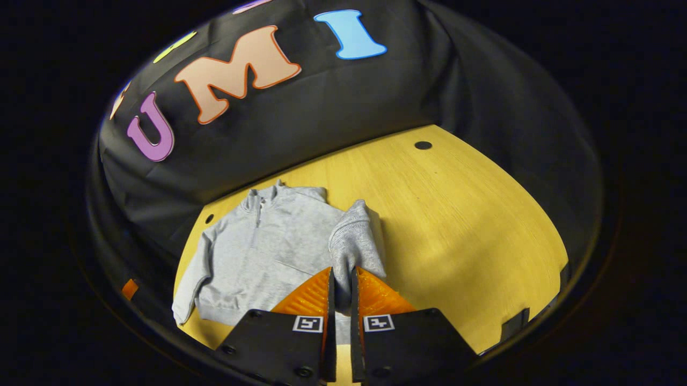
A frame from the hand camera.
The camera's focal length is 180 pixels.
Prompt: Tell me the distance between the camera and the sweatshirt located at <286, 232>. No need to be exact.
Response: Somewhere near 0.35 m.

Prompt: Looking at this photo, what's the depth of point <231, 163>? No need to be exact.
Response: About 0.51 m from the camera.

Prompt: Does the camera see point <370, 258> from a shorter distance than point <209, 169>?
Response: Yes

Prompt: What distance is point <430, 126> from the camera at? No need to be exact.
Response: It's 0.57 m away.

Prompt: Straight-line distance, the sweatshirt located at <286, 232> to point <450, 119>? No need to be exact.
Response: roughly 0.75 m

